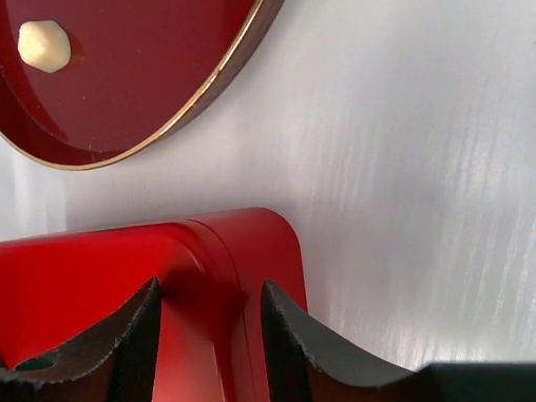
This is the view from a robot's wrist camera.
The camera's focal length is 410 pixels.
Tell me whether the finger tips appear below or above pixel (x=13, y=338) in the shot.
The finger tips appear above pixel (x=13, y=338) in the shot.
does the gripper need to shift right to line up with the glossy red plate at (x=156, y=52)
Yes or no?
No
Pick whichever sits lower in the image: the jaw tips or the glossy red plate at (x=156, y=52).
The jaw tips are lower in the image.
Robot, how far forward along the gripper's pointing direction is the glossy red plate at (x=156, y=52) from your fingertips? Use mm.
That'd be 129 millimetres.
